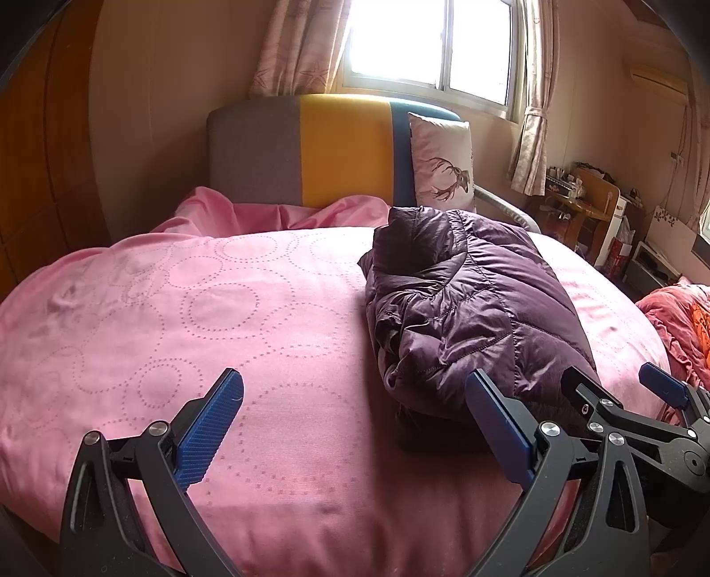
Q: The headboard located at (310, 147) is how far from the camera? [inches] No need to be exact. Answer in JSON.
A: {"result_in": 38}
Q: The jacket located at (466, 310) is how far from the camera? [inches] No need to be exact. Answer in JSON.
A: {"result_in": 8}
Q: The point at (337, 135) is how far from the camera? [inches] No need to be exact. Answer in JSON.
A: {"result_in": 38}
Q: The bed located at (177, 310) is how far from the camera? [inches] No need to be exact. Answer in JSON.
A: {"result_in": 13}
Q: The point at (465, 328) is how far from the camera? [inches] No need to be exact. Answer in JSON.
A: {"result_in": 7}
